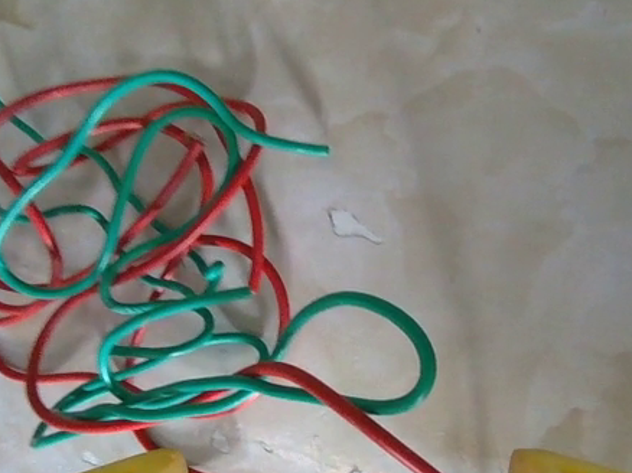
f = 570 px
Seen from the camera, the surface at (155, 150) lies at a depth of 0.18m.
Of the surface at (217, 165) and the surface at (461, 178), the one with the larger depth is the surface at (217, 165).
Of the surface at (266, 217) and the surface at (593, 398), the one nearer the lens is the surface at (593, 398).
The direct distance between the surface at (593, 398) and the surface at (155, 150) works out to 0.14m.
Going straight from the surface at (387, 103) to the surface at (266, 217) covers 0.05m.
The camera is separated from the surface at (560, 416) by 0.13m.
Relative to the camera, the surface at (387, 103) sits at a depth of 0.15m.
